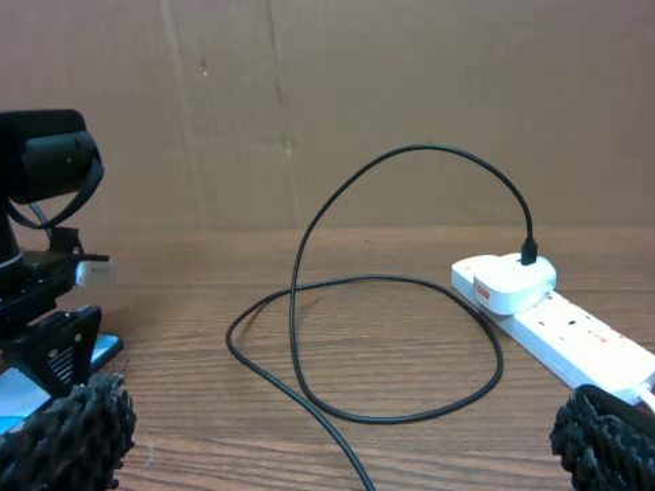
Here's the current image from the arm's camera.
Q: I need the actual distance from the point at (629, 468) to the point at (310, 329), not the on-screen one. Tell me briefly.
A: Around 0.366 m, point to point.
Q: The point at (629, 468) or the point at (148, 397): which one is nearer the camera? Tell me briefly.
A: the point at (629, 468)
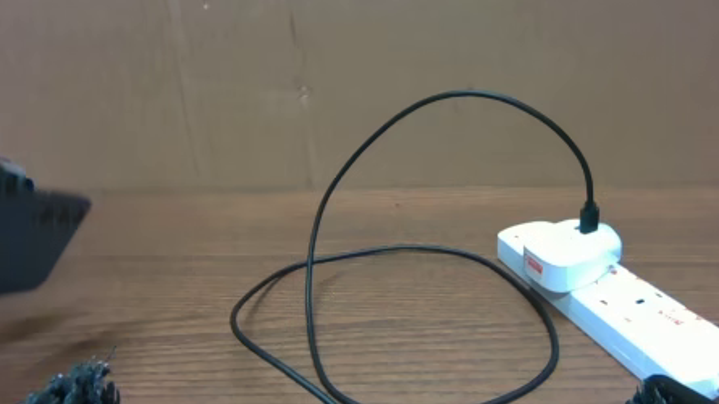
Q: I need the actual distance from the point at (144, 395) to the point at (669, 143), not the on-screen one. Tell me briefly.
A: Around 0.567 m, point to point.
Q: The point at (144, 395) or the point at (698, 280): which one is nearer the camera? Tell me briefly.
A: the point at (144, 395)
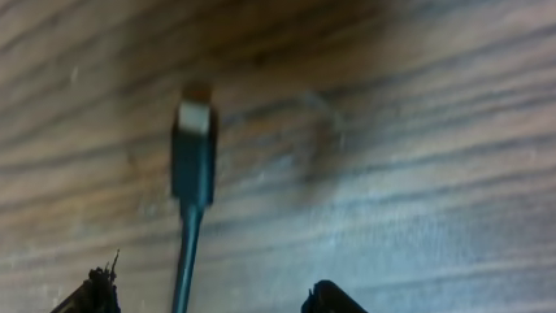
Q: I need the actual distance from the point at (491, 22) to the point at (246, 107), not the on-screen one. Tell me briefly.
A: Around 0.057 m, point to point.
